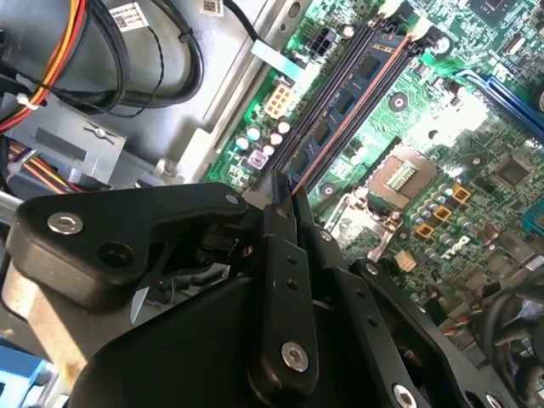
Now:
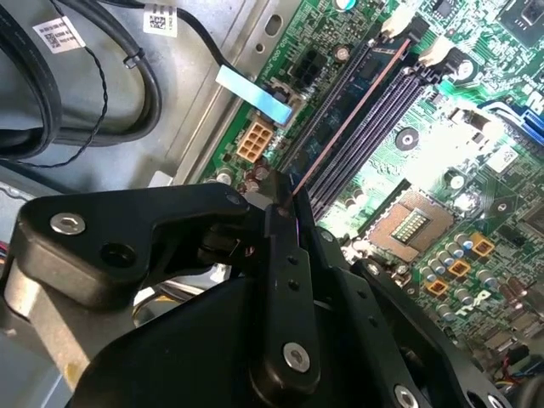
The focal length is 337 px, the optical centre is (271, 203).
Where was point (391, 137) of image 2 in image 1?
[386, 100]
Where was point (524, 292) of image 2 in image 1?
[496, 235]
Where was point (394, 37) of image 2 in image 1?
[388, 18]
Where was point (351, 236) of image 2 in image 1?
[353, 185]
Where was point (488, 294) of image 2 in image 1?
[467, 239]
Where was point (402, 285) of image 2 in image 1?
[395, 229]
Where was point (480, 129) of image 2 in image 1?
[456, 94]
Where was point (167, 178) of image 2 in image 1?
[205, 134]
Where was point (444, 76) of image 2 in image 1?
[427, 50]
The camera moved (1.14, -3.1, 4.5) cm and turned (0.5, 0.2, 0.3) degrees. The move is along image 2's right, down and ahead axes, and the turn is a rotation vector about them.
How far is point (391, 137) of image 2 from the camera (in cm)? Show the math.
Same point in image 1: (386, 100)
Lens distortion: small
Without the rotation = (386, 100) rotated by (-0.5, -0.2, -0.3) degrees = (384, 103)
Shift in y = 103 - 137 = -34 px
Pixels from centre = 103 - 203 = -100 px
Depth = (focal length * move down - pixels from centre * move ahead) / shift = (337 * (-3.1) - (-100) * 4.5) / (-34) = (-1044.7 - (-450)) / (-34) = -594.7 / (-34) = 17.5 cm
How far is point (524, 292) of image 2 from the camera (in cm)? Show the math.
Same point in image 1: (496, 235)
Lens distortion: small
Without the rotation = (496, 235) rotated by (-0.5, -0.2, -0.3) degrees = (495, 237)
Shift in y = 237 - 292 = -55 px
Pixels from centre = 237 - 203 = 34 px
Depth = (focal length * move down - pixels from centre * move ahead) / shift = (337 * (-3.1) - 34 * 4.5) / (-55) = (-1044.7 - 153) / (-55) = -1197.7 / (-55) = 21.8 cm
